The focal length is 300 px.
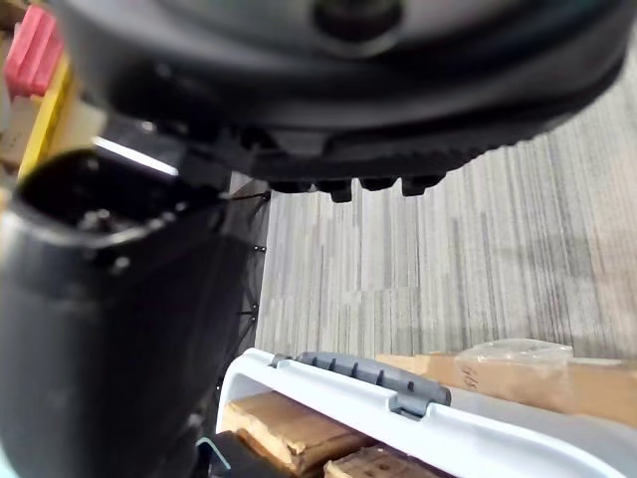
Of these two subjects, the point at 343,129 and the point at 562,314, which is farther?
the point at 562,314

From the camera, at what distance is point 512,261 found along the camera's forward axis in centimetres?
60.5

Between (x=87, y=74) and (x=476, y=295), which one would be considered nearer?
(x=87, y=74)

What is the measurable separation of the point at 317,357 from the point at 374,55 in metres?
0.291

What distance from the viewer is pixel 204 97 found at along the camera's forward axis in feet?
0.155

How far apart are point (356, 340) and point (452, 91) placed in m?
0.943

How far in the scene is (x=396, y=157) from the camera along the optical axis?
0.213 feet

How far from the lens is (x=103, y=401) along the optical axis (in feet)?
0.170

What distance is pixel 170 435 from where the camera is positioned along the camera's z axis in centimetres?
7.0

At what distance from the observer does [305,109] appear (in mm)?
50

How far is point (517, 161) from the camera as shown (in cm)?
61.6

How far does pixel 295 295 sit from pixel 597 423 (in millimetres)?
1138

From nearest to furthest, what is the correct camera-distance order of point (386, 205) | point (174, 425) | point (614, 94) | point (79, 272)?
point (79, 272)
point (174, 425)
point (614, 94)
point (386, 205)

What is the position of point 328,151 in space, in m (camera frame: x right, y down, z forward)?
(0.001, -0.019, 0.062)

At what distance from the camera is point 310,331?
1137 millimetres

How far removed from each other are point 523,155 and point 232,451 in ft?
2.293

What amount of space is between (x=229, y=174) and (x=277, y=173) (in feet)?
0.035

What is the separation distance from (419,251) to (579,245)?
0.329 metres

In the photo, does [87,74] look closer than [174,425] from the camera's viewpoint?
Yes

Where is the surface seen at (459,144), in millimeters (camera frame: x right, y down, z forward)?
(27, -20, 60)

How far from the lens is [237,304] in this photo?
78 mm

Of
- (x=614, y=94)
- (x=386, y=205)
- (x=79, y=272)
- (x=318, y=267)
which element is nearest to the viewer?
(x=79, y=272)

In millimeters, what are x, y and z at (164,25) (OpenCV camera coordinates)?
(-22, -30, 40)
